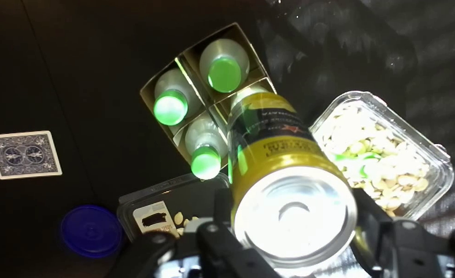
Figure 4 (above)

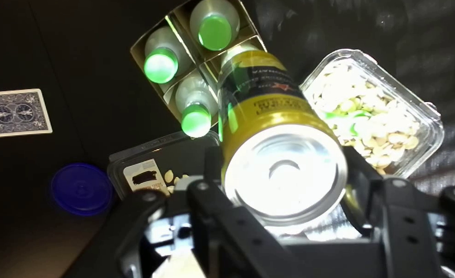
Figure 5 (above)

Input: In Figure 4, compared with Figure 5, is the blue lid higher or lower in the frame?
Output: Lower
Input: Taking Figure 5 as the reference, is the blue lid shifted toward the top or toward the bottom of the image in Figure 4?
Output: Toward the bottom
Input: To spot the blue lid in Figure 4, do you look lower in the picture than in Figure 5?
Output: Yes
